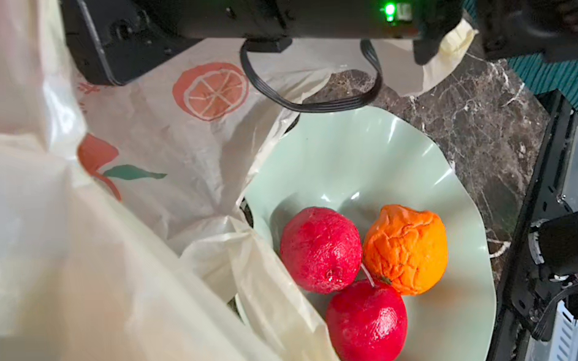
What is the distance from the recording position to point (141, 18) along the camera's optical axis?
0.14 meters

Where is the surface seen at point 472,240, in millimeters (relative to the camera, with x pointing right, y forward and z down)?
(159, 336, 49)

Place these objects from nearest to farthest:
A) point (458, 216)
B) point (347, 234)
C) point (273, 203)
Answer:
point (347, 234), point (273, 203), point (458, 216)

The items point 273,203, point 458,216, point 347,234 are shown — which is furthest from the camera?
point 458,216

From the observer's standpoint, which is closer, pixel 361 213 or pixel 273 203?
pixel 273 203

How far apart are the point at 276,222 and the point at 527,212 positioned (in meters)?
0.35

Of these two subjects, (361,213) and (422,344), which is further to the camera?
(361,213)

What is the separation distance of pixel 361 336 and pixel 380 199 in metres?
0.13

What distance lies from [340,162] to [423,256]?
9.8cm

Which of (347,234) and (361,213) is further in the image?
(361,213)

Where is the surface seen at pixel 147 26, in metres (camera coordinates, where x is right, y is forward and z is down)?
(-0.044, 0.141, -0.047)

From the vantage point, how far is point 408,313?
0.34 metres

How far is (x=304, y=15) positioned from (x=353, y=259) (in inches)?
7.78

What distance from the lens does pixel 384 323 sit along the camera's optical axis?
27.1 centimetres

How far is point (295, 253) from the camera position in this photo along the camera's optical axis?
0.28 m

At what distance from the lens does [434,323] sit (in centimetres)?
32.5

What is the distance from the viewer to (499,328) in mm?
398

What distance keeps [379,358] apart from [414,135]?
6.76 inches

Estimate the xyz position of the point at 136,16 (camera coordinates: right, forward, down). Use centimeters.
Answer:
(-4.6, 13.8, -4.8)

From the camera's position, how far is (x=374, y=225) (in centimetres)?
33.0

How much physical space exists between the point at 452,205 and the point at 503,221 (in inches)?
6.16

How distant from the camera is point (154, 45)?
0.14m

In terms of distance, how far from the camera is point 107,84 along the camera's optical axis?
0.14 metres
